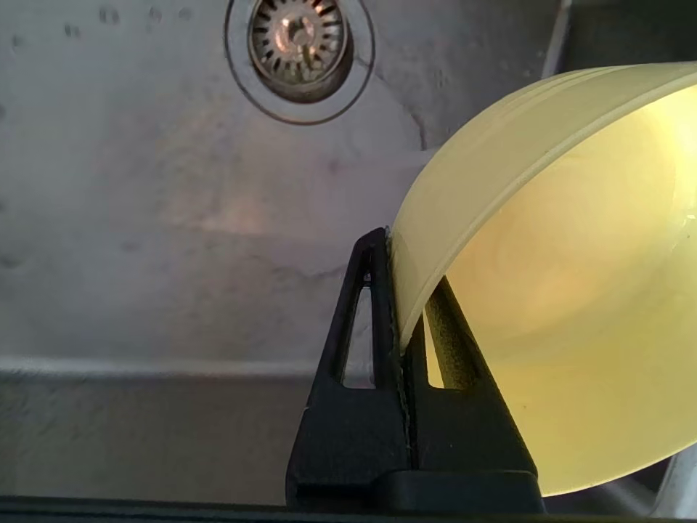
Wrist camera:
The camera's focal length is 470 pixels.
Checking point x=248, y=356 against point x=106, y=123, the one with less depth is point x=106, y=123.
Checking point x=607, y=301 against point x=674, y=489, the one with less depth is point x=607, y=301.
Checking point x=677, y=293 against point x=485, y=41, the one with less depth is point x=677, y=293.
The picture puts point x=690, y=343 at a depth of 6 inches.
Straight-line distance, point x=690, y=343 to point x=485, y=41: 14 inches.
